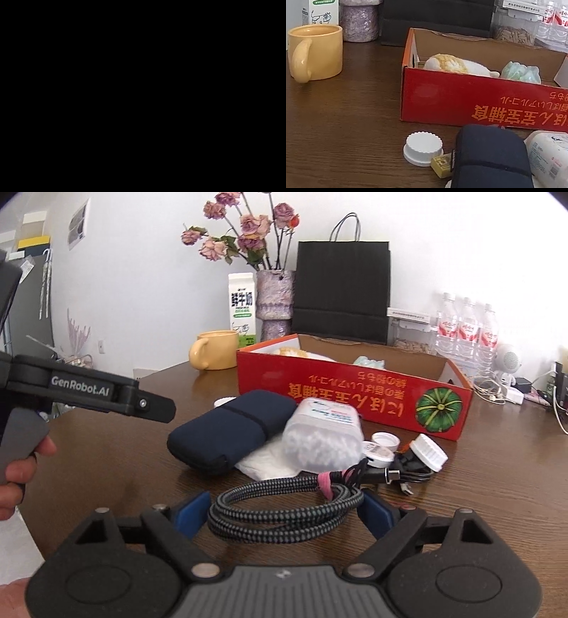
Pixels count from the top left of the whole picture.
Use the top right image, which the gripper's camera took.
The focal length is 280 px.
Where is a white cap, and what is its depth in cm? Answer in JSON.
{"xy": [424, 143], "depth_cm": 28.1}
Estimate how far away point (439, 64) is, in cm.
36.1
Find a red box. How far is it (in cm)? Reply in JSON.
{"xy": [508, 109], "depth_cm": 33.3}
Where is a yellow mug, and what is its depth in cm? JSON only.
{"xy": [315, 52], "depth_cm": 40.4}
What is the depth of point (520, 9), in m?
0.543
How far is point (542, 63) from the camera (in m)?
0.529
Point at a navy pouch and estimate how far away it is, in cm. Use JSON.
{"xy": [489, 174], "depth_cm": 20.5}
